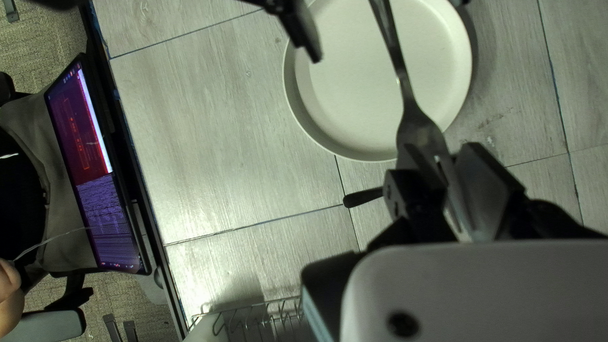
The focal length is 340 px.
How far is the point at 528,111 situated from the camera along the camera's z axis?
45.8 centimetres

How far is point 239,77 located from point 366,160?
8.69 inches

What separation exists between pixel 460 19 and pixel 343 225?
31.9 cm

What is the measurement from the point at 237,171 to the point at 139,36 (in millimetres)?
252

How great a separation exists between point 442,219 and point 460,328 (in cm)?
5.2

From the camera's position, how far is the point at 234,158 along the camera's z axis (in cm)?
52.0

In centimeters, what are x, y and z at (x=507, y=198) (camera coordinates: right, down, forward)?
(7.3, 1.0, 12.1)

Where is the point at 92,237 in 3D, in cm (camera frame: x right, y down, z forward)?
(-38.6, 12.7, 62.7)

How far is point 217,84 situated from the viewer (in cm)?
51.0

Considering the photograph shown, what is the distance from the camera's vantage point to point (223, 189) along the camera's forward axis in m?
0.529

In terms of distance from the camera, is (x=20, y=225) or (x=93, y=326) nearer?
(x=20, y=225)

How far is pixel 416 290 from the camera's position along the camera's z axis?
0.073m

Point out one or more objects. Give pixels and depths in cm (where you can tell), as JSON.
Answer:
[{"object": "fork", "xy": [415, 123]}, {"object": "screen", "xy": [94, 171], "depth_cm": 56.6}]

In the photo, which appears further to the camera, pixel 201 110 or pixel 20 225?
pixel 20 225

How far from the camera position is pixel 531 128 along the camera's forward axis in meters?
0.460

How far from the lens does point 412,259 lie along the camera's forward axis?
0.080m

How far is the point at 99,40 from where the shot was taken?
528 mm

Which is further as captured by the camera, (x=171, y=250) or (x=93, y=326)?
(x=93, y=326)
